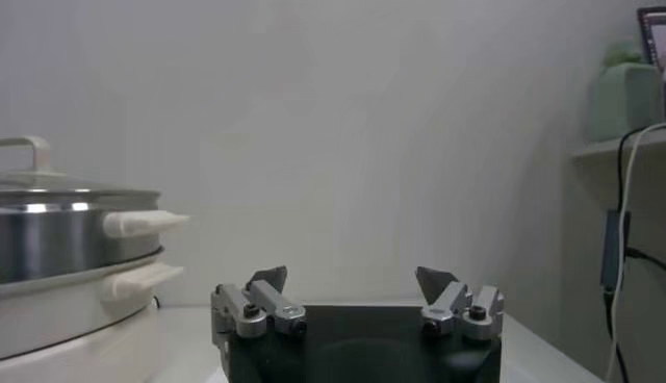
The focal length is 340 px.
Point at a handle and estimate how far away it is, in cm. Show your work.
Position in the image: (126, 283)
Edges: (102, 291), (182, 269)
Size in the image = √((182 − 102)² + (291 − 269)²) = 83 px
Physical size ≈ 8.4 cm
Distance = focal length × physical size ÷ size in the image = 340 × 8.4 ÷ 83 = 34.4 cm
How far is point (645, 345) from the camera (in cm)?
68.4
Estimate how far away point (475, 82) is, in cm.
71.1
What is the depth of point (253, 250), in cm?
68.6
